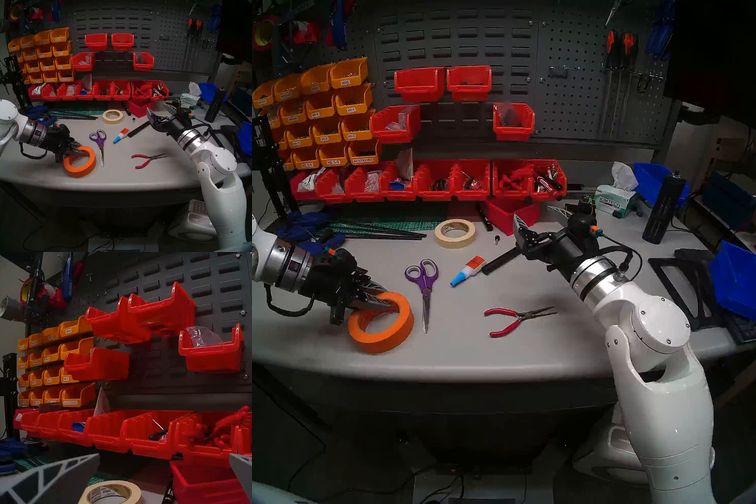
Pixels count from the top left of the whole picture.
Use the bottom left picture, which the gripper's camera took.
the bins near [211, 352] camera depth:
30.5 cm
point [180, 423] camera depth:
32.1 cm
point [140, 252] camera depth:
60.3 cm
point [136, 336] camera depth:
50.5 cm
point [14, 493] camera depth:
6.3 cm
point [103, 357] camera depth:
50.7 cm
